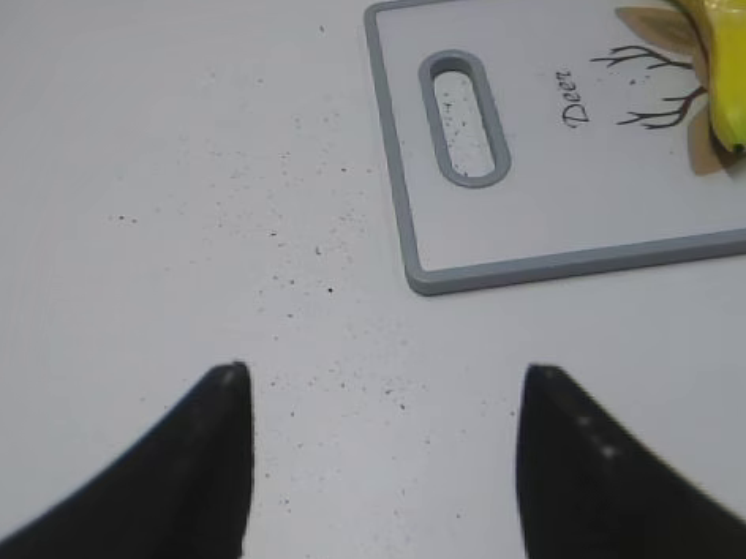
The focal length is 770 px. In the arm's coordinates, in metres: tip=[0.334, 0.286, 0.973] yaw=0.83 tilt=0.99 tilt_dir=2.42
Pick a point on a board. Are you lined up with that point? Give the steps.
Board: at (572, 232)
Going straight down, the gripper lands: below the image
Gap right in the image ~ 0.092 m
Gap up in the image ~ 0.178 m
Image right, in the arm's axes = (cos(yaw), sin(yaw)) = (cos(0.83), sin(0.83)) = (0.675, 0.738)
Image up, in the arm's axes = (-sin(yaw), cos(yaw)) = (-0.738, 0.675)
Move = gap right * image right + gap up * image up = 0.092 * (0.675, 0.738) + 0.178 * (-0.738, 0.675) = (-0.069, 0.188) m
New position = tip + move = (0.334, 0.286) + (-0.069, 0.188) = (0.265, 0.474) m
Length of the move = sqrt((-0.069)**2 + 0.188**2) = 0.200 m
Lined up (within 0.02 m)? 0.200 >= 0.02, so no
